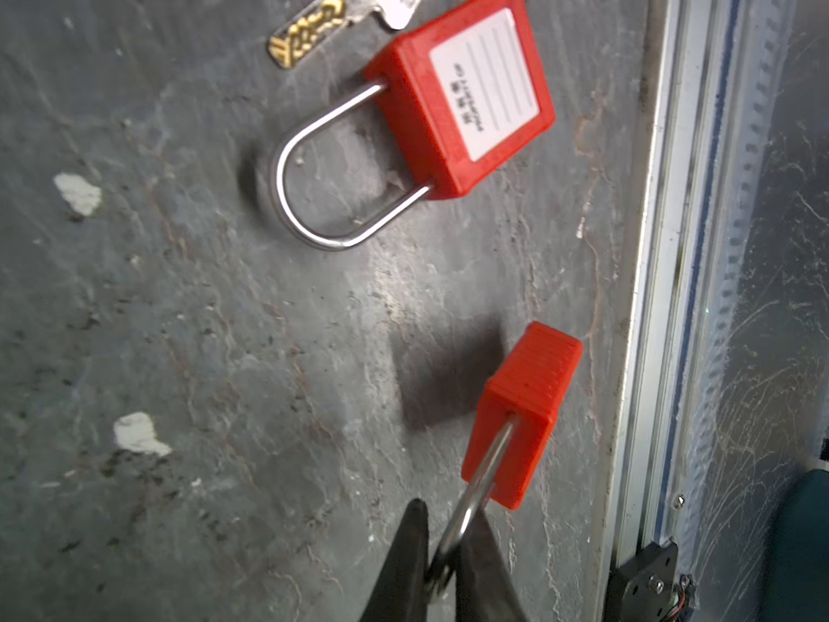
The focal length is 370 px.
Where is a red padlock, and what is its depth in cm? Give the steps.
Position in the image: (456, 86)
Edges: (270, 199), (540, 60)
Size in the image = sqrt((540 - 270)**2 + (199 - 60)**2) = 304 px
True size ~ 8.5 cm
Distance = focal length * true size / size in the image = 370 * 8.5 / 304 = 10.3 cm
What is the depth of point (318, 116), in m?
0.091
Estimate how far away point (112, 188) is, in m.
0.079
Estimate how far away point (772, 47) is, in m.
0.228
